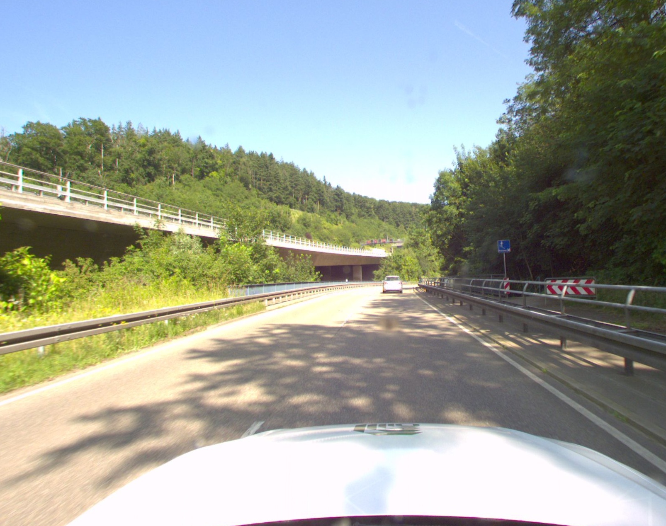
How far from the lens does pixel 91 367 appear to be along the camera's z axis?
733 cm

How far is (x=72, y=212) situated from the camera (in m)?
20.7

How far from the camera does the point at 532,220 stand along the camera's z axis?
19818 mm

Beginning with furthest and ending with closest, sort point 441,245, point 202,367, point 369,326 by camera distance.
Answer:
1. point 441,245
2. point 369,326
3. point 202,367

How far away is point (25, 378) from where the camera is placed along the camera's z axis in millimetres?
6355

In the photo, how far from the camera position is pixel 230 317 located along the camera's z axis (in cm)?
1448

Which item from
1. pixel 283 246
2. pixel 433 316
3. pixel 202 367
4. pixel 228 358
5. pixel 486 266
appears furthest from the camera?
pixel 283 246

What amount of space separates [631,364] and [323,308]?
581 inches

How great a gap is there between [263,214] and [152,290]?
45.1 ft

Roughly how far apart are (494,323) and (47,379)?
956 centimetres

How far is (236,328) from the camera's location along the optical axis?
12288mm

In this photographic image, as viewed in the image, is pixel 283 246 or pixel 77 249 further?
pixel 283 246

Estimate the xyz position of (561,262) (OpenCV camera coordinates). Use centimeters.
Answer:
(1674, -6, 2749)

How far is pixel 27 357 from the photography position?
7.08m

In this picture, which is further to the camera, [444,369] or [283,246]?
[283,246]

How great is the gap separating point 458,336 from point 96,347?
7.53m

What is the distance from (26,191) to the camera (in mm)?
20229

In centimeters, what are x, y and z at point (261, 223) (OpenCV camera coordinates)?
(-479, -275, 2944)

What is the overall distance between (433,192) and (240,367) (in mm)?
43337

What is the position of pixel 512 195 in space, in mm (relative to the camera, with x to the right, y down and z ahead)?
(11055, -4084, 23437)

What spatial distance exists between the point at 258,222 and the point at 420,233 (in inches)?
855

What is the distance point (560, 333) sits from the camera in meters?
6.18

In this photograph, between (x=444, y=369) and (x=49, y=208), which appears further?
(x=49, y=208)
